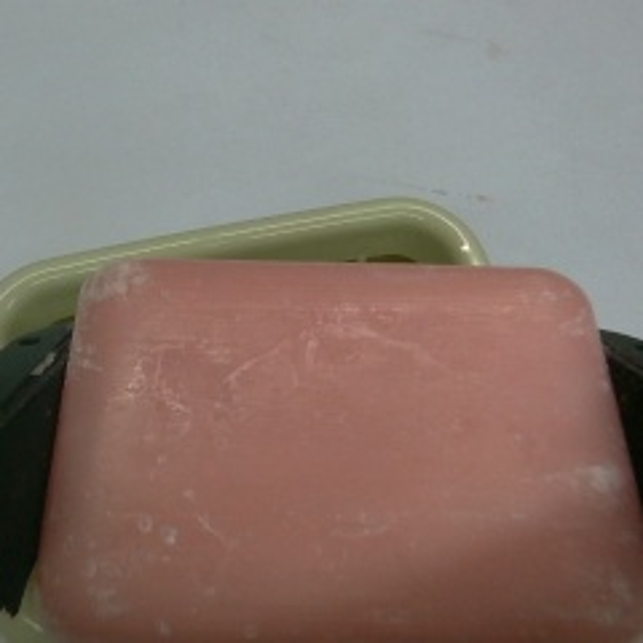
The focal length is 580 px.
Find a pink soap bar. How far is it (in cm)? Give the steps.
Position in the image: (341, 472)
Endpoints: (54, 451), (622, 451)
Apparent size = 622 - 54 = 568 px
Actual size: about 7.1 cm
Depth = focal length * actual size / apparent size = 580 * 7.1 / 568 = 7.2 cm
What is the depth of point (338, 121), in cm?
19.8
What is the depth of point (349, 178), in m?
0.188
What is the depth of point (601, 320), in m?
0.172
